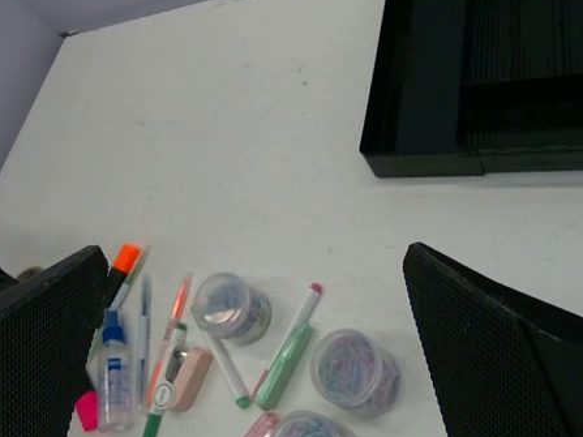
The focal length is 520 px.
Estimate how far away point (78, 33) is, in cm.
103.0
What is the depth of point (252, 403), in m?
0.47
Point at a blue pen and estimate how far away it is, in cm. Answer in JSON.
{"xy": [146, 279], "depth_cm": 60.2}
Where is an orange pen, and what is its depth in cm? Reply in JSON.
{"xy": [180, 299], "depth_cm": 56.4}
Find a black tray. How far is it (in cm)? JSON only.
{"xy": [523, 48], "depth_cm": 51.0}
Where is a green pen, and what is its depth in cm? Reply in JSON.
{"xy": [270, 390], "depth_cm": 45.0}
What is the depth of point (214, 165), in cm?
64.4
